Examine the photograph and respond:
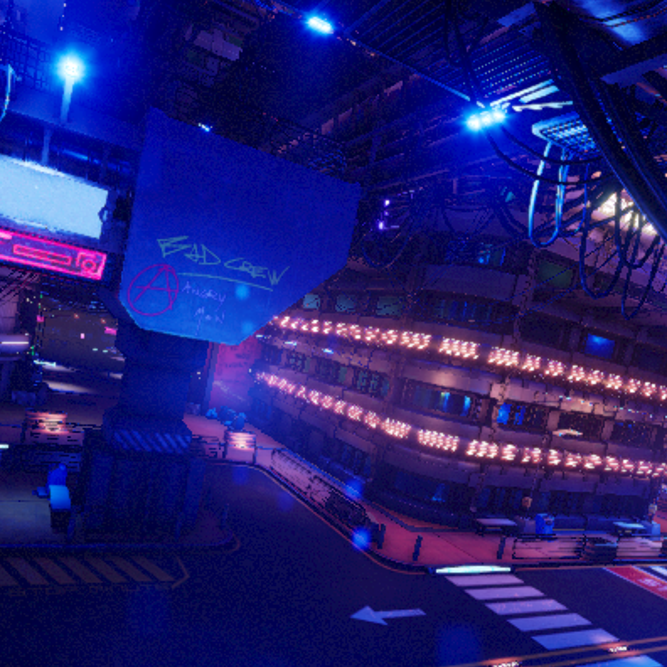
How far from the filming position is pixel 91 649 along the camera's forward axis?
457 inches

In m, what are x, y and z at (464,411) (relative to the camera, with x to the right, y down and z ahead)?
(6.68, 4.19, 28.27)

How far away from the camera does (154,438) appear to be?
19234 millimetres

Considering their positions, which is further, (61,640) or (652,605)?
(652,605)

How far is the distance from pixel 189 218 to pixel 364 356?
18344mm

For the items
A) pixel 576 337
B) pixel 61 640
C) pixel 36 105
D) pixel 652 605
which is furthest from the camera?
pixel 576 337

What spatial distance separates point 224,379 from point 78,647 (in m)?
34.2

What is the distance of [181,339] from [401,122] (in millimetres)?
11010

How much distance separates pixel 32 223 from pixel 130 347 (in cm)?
559

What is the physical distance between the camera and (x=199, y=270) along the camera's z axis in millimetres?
16753

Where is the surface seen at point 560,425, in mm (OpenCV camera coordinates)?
(12981, 5471, 31828)

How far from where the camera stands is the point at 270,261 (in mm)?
17908

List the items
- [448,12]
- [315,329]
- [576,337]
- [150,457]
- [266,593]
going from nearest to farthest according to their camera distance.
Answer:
1. [448,12]
2. [266,593]
3. [150,457]
4. [576,337]
5. [315,329]

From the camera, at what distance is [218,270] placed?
671 inches

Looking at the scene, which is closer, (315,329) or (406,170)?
(406,170)

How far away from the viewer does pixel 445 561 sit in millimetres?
22163

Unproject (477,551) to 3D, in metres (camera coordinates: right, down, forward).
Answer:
(6.59, 10.12, 24.37)

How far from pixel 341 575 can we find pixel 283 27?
20.3m

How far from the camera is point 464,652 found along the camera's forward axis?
15360 millimetres

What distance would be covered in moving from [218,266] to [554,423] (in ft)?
74.1

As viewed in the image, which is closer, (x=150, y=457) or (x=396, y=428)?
(x=150, y=457)

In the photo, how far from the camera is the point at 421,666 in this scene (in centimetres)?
1413

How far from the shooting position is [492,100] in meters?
9.63
